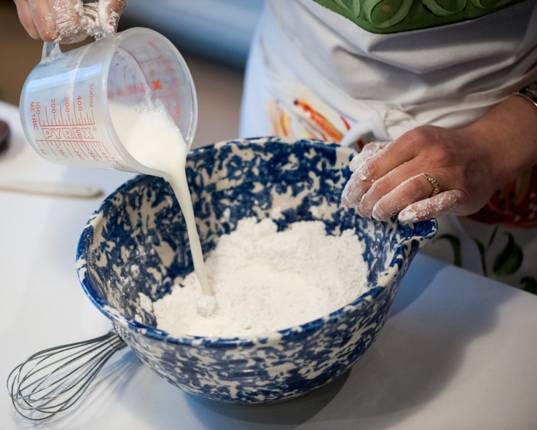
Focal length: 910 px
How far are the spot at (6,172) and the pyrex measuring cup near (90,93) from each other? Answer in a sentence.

The distance separating the spot at (6,172) and the pyrex measuring cup near (90,93) is roughly 329 mm.

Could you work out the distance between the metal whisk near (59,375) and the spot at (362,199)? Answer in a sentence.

The real-world distance between the metal whisk near (59,375) and the spot at (362,199) is approximately 277 mm.

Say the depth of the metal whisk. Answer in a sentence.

The camera sees the metal whisk at a depth of 718 mm.

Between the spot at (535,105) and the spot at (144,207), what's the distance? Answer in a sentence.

A string stretched from the spot at (535,105) to the spot at (144,207) would measure 350 mm.

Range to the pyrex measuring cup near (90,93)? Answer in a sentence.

From the look of it, the pyrex measuring cup near (90,93) is 654 mm from the camera.

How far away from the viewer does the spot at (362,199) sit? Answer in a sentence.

Looking through the camera, the spot at (362,199) is about 702 mm away.

